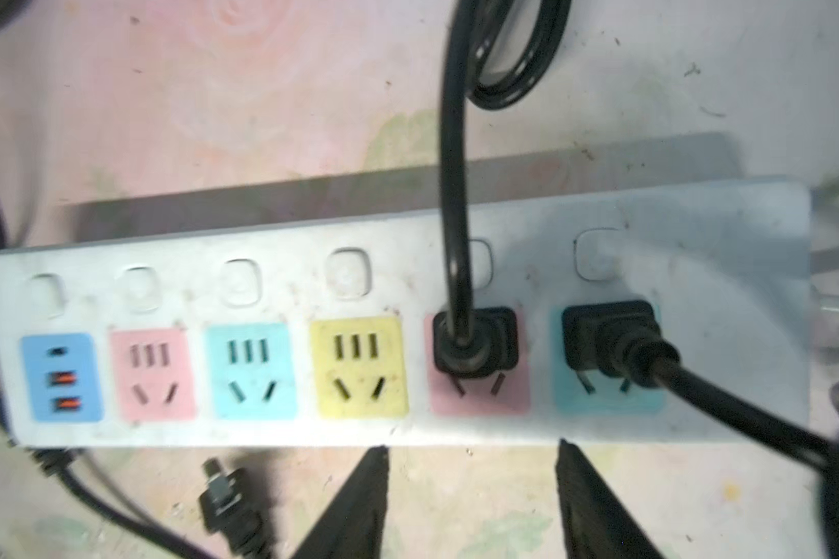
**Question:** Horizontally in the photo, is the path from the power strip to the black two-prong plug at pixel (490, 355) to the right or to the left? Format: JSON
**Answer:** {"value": "right"}

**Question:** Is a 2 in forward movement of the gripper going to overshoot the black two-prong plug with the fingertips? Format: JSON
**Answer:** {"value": true}

